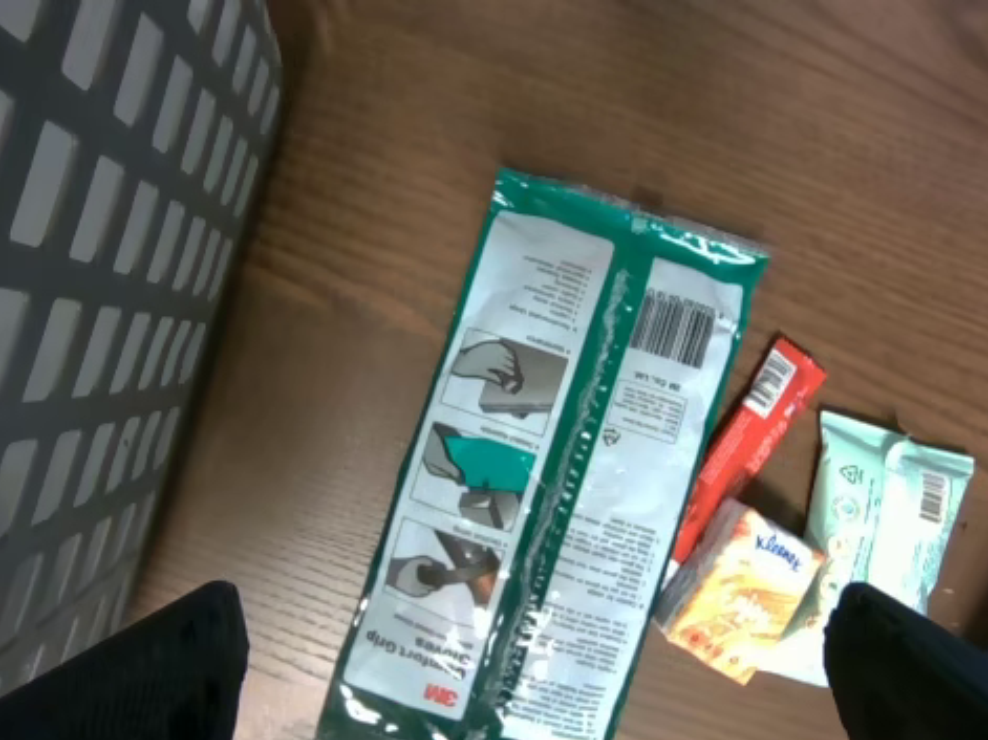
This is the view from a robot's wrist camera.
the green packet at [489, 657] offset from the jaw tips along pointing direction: 158 millimeters
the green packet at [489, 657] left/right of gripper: left
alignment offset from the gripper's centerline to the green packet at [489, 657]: left: 21 millimeters, down: 186 millimeters
